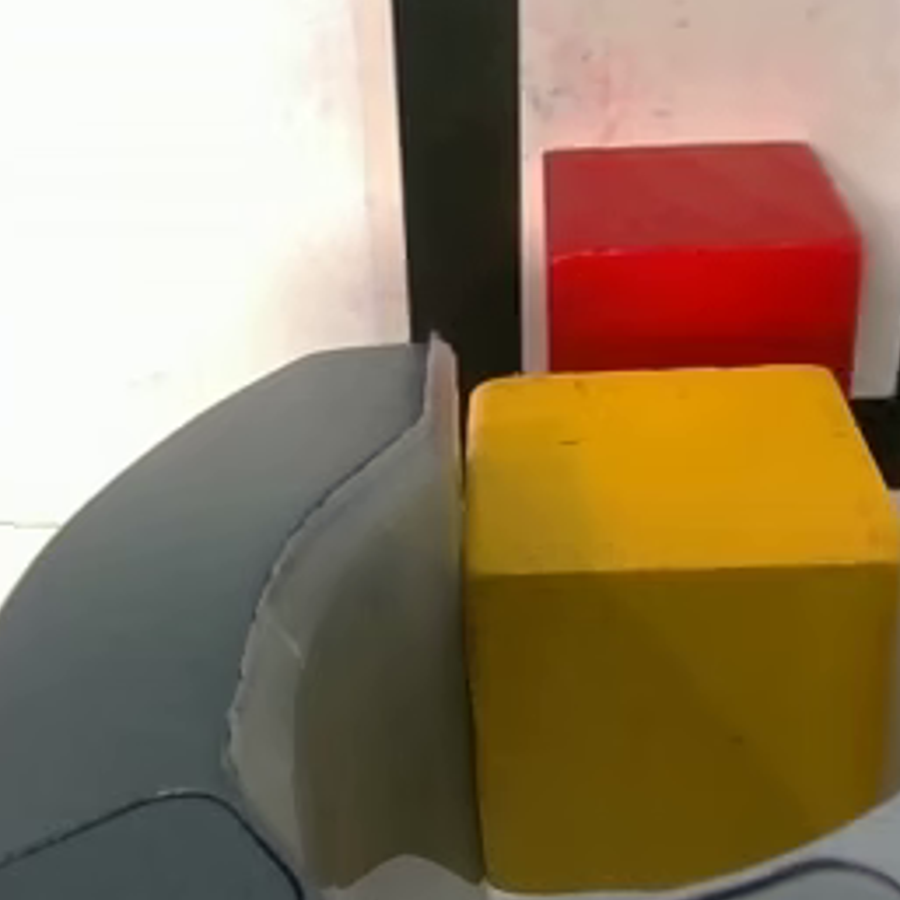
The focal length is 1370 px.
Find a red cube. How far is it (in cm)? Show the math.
Pixel: (691, 253)
Edge pixels: (548, 267), (859, 267)
Apparent span = 859 − 548 = 311 px
True span ≈ 3.9 cm
Distance from the camera = focal length × true span / apparent span = 1370 × 3.9 / 311 = 17.2 cm
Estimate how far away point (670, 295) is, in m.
0.176
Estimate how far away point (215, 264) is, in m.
0.215
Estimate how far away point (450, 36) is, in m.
0.196
